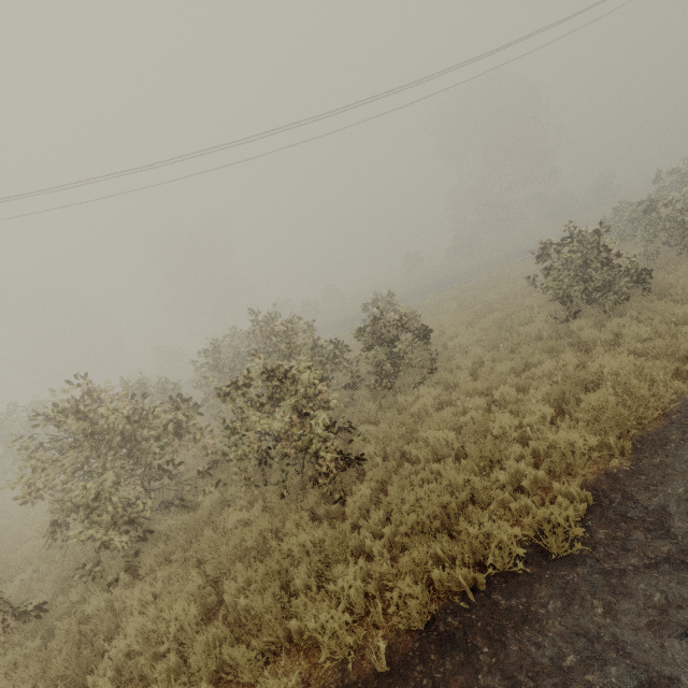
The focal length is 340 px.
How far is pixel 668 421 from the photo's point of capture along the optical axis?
5633 millimetres

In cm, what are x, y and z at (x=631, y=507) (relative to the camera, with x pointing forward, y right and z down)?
(449, 375, 214)

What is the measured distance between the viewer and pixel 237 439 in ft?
22.8

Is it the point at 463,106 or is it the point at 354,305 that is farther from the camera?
the point at 463,106

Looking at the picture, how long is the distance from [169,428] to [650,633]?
8253mm

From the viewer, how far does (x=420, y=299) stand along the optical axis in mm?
24344

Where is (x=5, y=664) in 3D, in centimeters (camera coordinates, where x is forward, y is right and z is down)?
(499, -490, 465)

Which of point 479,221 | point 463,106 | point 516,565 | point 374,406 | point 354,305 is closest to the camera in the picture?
point 516,565

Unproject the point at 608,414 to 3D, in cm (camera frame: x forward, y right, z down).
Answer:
(562, 433, 115)

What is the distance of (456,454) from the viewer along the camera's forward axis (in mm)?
6707

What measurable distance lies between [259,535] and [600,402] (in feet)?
20.3

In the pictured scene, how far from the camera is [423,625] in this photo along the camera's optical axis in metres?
4.00

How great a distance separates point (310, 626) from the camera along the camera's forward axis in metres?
3.98

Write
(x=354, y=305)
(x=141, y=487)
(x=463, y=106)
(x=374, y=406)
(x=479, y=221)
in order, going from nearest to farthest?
(x=141, y=487)
(x=374, y=406)
(x=354, y=305)
(x=463, y=106)
(x=479, y=221)

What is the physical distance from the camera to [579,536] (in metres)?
4.36

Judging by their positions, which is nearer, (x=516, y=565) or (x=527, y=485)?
(x=516, y=565)

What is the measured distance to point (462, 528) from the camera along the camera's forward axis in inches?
174

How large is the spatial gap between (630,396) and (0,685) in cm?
1060

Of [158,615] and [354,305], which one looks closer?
[158,615]

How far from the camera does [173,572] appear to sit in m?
6.02

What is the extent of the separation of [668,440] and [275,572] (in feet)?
20.6
